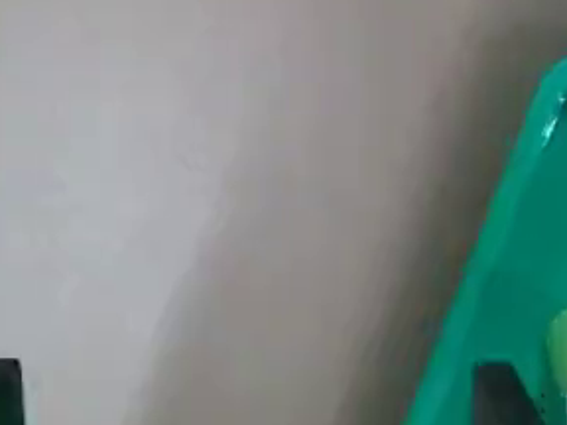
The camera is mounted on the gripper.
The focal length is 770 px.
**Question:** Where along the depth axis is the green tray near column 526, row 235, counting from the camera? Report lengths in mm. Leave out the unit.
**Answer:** 486

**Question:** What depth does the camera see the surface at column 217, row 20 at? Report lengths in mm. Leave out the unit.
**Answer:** 470

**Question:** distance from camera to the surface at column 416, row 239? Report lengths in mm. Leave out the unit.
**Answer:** 492

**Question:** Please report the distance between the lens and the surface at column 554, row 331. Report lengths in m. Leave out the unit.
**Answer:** 0.483

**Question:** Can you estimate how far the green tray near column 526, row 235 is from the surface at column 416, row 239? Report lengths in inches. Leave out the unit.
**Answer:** 2.7

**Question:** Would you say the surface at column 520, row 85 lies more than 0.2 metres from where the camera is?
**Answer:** Yes.

